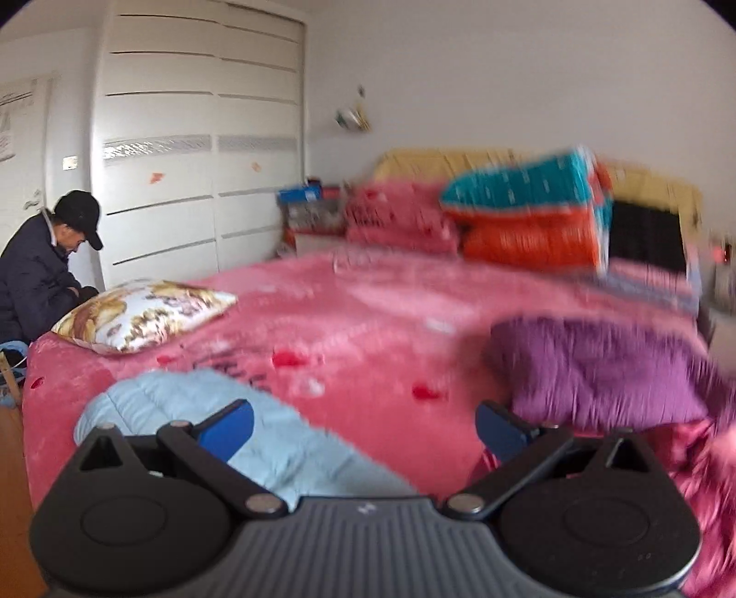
Along the camera's viewing axis, the spot at <433, 268> is 1.20 m out.
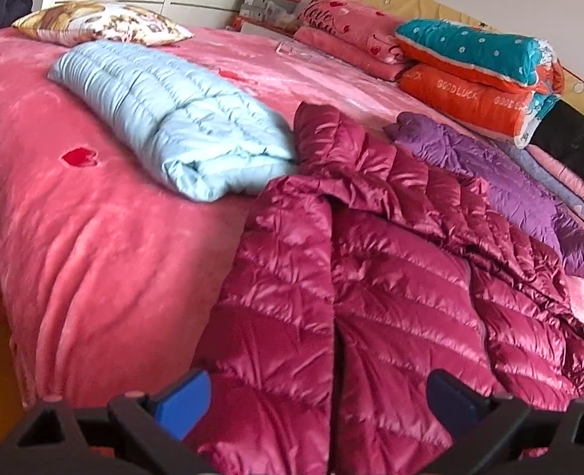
Along the camera's viewing axis, the spot at <556, 164> is 1.16 m out.
